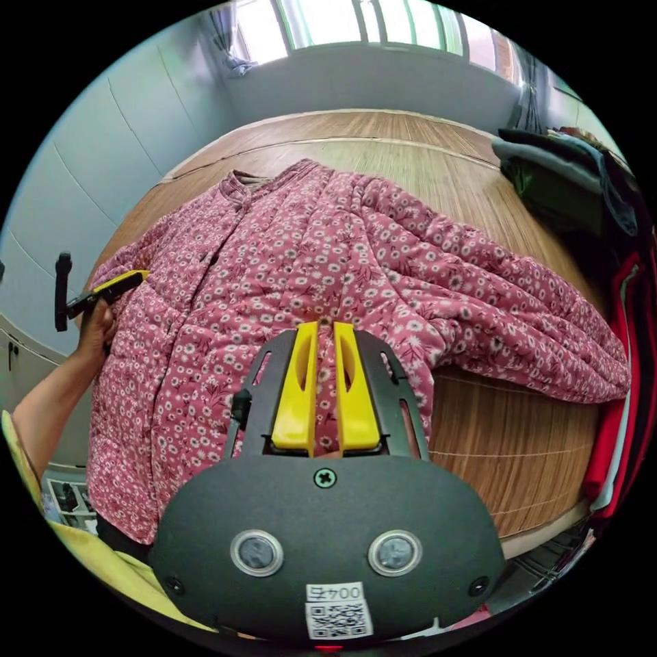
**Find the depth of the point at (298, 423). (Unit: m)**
That's 0.065 m.

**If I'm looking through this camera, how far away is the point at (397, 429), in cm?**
Around 6.3 cm.

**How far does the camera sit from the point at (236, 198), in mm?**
That's 253 mm.

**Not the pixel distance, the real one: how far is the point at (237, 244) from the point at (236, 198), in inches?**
Estimated: 5.4 in.

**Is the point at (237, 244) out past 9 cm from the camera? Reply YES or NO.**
YES.

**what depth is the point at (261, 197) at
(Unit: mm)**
The depth is 250 mm.

